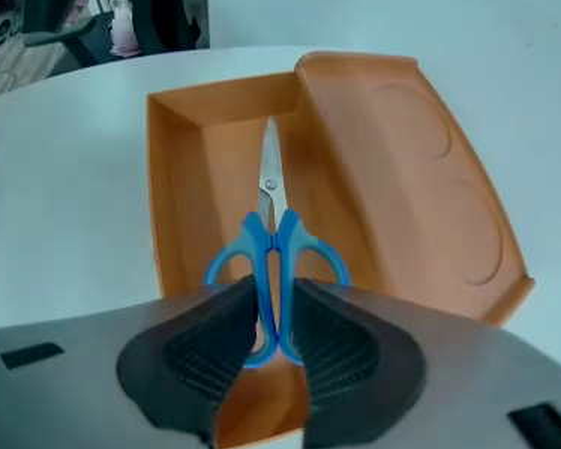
- depth to the point at column 87, row 132: 194 mm
- range the point at column 87, row 132 to the point at column 368, row 15: 417 mm
- more remote of the point at column 422, row 302 and the point at column 368, row 15: the point at column 368, row 15
- the point at column 207, row 212 to the point at column 468, row 48 dist: 303 mm
- sensor-to-point at column 207, row 212 distance: 196 mm
